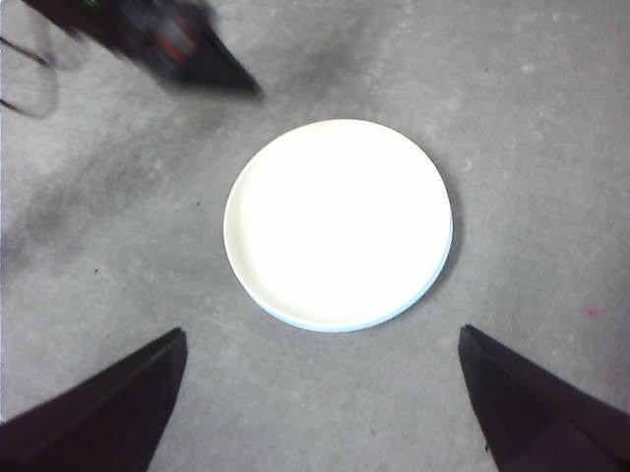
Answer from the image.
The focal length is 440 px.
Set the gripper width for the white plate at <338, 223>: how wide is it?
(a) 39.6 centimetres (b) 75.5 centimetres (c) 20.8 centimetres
(c)
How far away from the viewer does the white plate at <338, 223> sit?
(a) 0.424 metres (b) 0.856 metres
(a)
